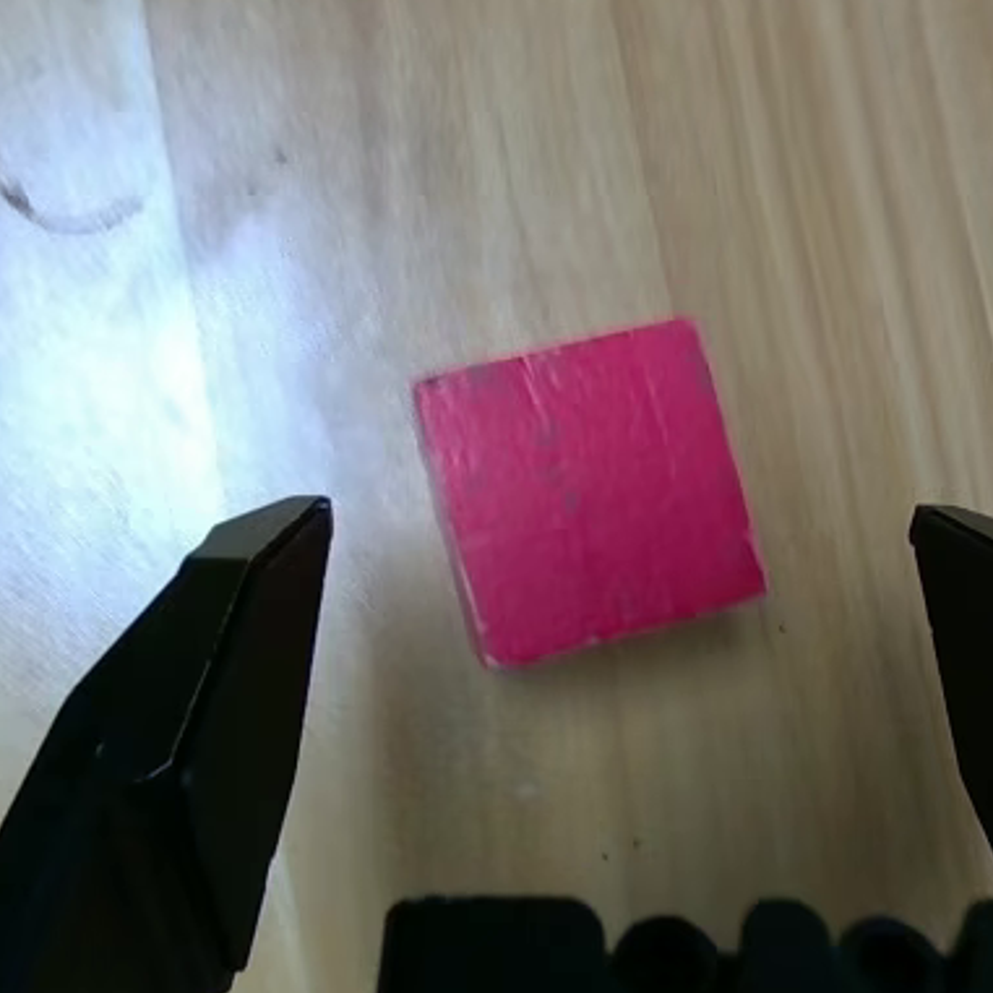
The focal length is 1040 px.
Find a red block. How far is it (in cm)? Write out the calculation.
Position in the image: (587, 486)
Opposite edges: (553, 348), (626, 634)
Span in pixels = √((626 − 553)² + (634 − 348)²) = 295 px
Real span ≈ 3.9 cm
Depth = focal length × real span ÷ span in pixels = 1040 × 3.9 ÷ 295 = 13.7 cm
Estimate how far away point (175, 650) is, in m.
0.088
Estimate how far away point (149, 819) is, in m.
0.077
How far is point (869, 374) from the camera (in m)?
0.183
